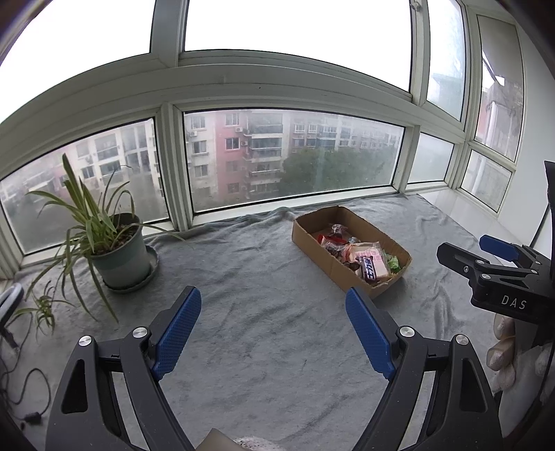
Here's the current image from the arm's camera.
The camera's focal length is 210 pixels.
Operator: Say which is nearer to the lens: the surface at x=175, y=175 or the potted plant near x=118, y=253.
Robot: potted plant near x=118, y=253
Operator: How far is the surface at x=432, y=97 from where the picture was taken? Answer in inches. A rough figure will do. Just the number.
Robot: 25
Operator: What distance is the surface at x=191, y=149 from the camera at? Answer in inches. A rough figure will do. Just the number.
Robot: 19
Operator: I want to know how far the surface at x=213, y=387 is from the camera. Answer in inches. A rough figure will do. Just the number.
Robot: 9
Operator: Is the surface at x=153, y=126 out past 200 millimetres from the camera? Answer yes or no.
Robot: Yes
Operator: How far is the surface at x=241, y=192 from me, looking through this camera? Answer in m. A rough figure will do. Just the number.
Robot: 0.60
